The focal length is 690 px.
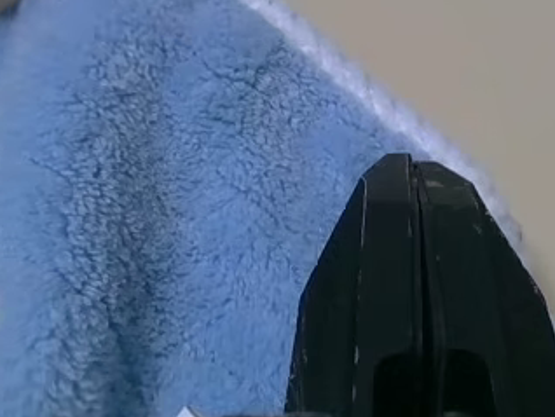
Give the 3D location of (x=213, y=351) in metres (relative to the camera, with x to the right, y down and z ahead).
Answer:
(-0.011, 0.025, 0.126)

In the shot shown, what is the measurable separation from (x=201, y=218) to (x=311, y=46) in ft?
0.158

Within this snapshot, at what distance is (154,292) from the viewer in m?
0.131

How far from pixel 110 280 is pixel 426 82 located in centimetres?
11.4

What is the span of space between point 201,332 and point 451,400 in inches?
2.29

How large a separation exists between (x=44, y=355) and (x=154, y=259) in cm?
2.5

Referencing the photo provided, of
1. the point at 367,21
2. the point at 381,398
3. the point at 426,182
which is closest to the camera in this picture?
the point at 381,398

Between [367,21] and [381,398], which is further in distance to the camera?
[367,21]

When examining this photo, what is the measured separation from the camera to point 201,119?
145 mm

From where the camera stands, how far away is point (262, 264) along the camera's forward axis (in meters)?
0.132

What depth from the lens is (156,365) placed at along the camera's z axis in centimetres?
12.6

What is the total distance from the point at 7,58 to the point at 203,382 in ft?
0.271

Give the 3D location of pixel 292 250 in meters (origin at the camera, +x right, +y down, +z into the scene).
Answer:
(0.003, 0.008, 0.133)

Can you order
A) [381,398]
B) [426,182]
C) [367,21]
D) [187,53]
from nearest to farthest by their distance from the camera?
[381,398] → [426,182] → [187,53] → [367,21]

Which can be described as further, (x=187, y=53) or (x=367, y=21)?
(x=367, y=21)

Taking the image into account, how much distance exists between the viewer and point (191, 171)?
14.1cm

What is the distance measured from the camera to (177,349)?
127 mm

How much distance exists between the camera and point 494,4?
21.7cm

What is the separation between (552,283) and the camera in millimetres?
159

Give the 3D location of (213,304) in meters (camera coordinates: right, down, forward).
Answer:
(-0.011, 0.017, 0.129)

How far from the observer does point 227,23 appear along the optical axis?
154mm

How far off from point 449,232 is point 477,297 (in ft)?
0.044

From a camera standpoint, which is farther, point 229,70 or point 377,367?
point 229,70
